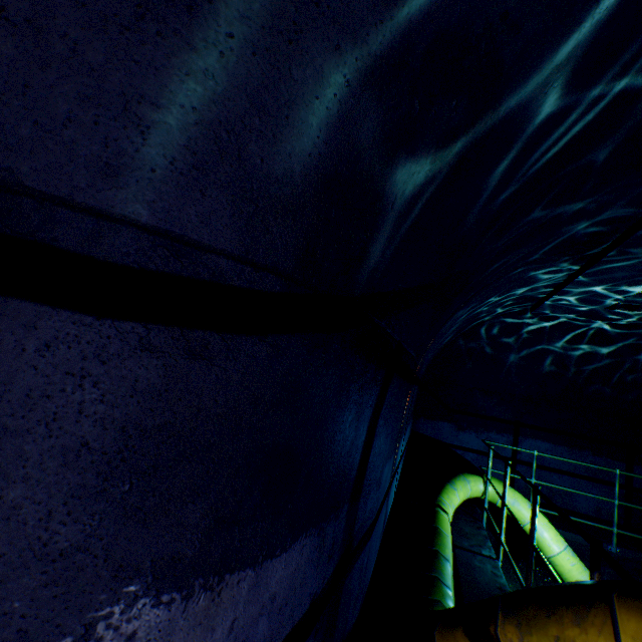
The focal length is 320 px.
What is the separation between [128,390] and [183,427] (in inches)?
6.6

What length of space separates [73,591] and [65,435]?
363 millimetres

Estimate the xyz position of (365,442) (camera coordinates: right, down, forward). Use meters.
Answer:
(0.25, 0.69, 1.81)

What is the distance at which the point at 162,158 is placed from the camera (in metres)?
0.73

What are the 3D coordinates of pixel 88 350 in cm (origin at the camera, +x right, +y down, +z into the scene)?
(-53, 7, 73)

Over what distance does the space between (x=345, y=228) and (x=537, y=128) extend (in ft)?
3.70

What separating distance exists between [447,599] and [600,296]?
4.42 meters

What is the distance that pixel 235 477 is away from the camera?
0.95m

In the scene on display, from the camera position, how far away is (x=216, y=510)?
2.98 feet

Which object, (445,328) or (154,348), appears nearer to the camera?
(154,348)

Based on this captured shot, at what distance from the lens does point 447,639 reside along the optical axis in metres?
1.70

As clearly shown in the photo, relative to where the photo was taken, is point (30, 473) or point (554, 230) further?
point (554, 230)

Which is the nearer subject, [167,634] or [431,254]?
[167,634]

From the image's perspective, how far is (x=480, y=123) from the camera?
1192mm

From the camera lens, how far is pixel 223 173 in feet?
2.61

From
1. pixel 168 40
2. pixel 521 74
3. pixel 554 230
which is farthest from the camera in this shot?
pixel 554 230

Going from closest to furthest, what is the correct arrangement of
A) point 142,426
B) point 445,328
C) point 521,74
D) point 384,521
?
point 142,426, point 521,74, point 384,521, point 445,328

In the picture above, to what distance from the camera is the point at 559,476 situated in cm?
698

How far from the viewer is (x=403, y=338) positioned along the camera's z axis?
2.03 meters

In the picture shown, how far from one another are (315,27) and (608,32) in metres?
1.21

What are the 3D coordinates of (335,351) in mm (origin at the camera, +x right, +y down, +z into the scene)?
(54, 113, 1190)

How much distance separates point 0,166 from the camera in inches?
25.9

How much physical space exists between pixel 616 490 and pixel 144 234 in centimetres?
799
